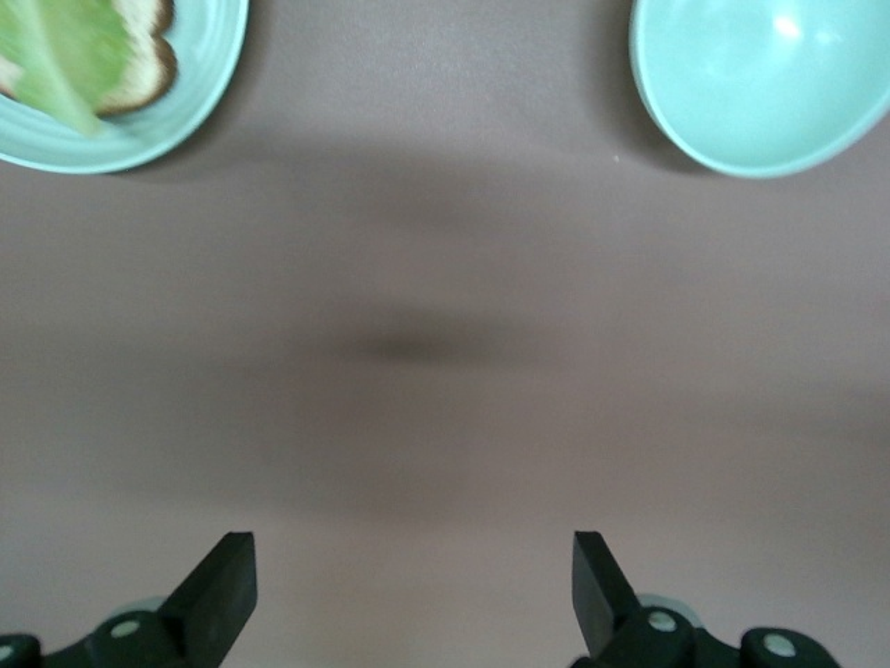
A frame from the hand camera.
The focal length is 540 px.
Prompt: What lateral correction lines the TCP up with the light blue plate @ (209,28) in centimetres? No need to be exact. Just the number. Count right as positive.
Response: -11

Prompt: How much up-down offset separates the light blue plate @ (209,28) from the TCP's approach line in the tool frame in centimetres? No need to be exact. Just the number. Positive means down.
Response: -21

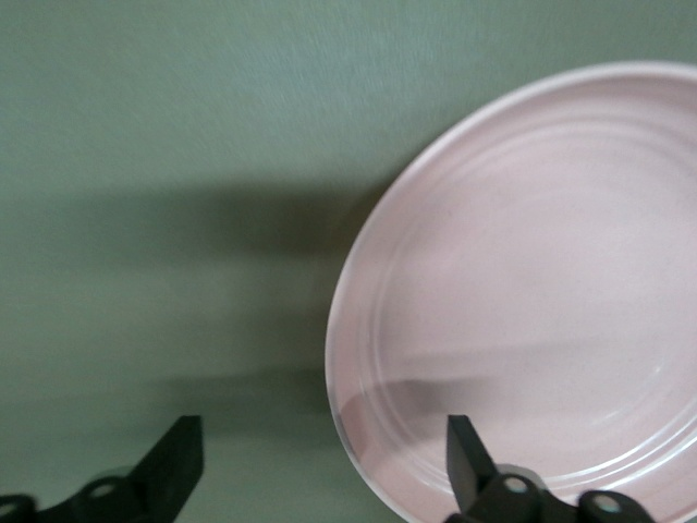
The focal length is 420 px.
Prompt: What lateral correction lines the TCP up with the pink plate @ (516,291) in centimetres? No need to be exact. Just the number. Count right as positive.
Response: 8

Prompt: How much up-down offset separates the pink plate @ (516,291) from the TCP's approach line in the tool frame in centimetres? No need to be exact. Just the number. Count down as positive.
Response: -5

